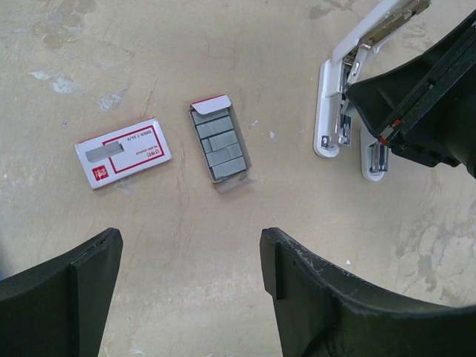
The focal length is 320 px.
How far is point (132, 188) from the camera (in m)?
0.270
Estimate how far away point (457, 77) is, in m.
0.188
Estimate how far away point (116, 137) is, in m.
0.252
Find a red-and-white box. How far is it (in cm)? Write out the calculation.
Position in the image: (117, 154)
Edge pixels: (83, 167), (163, 136)
Apparent span = √((163 − 83)² + (167 − 136)²) = 86 px
True span ≈ 6.7 cm
Distance = focal length × true span / apparent span = 320 × 6.7 / 86 = 24.9 cm
